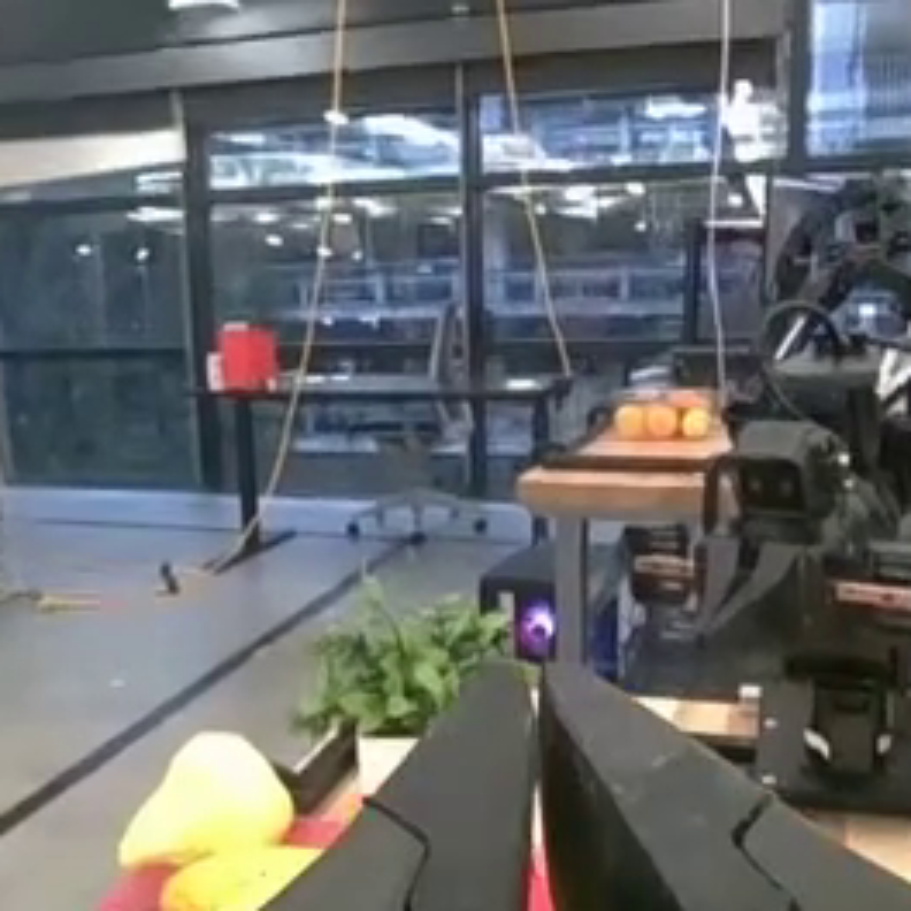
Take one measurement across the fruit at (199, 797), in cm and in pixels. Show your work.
Actual size: about 7.7 cm
Edges: (137, 812), (278, 779)
Apparent size = sqrt((278 - 137)^2 + (812 - 779)^2) = 145 px
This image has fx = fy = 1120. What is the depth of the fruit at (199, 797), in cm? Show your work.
Distance = focal length * actual size / apparent size = 1120 * 7.7 / 145 = 59.5 cm
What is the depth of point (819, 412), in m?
0.673
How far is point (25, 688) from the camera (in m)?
3.462
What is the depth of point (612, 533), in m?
2.903
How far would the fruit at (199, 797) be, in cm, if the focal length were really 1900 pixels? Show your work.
Distance = focal length * actual size / apparent size = 1900 * 7.7 / 145 = 100.9 cm
